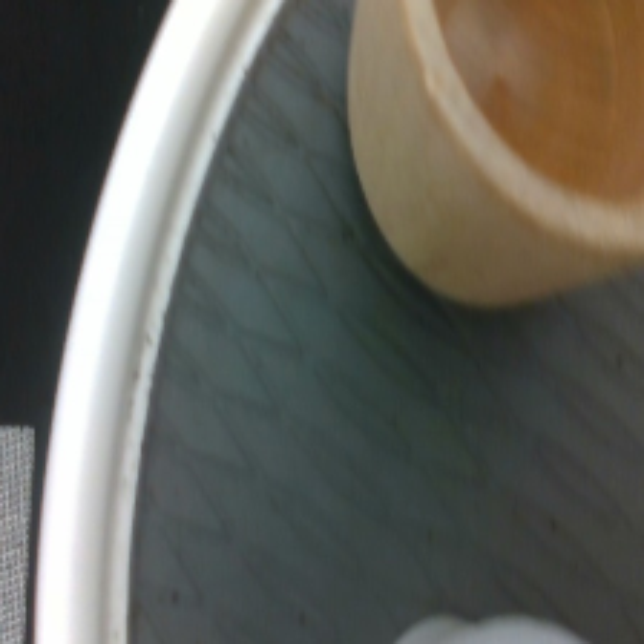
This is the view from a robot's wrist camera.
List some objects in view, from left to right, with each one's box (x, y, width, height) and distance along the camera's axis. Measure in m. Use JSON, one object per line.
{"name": "gray woven fabric", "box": [0, 428, 34, 216], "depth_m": 0.318}
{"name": "white plastic object", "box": [34, 0, 248, 644], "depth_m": 0.145}
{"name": "wooden cup", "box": [348, 0, 296, 305], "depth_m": 0.109}

